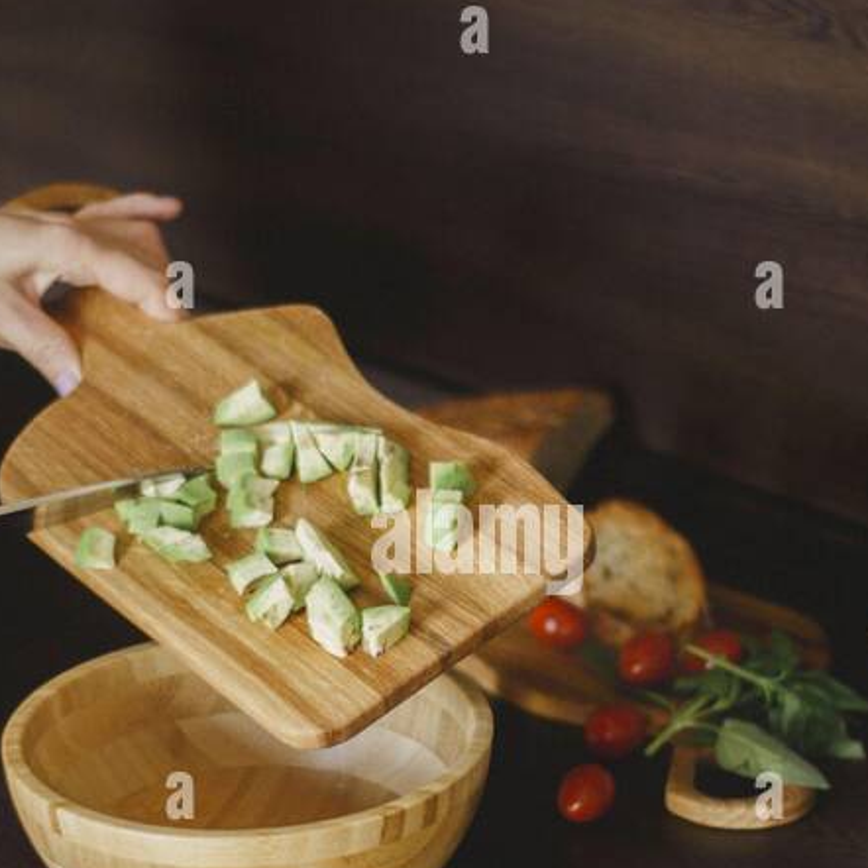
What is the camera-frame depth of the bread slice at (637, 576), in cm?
144.0
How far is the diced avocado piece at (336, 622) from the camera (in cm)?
113.9
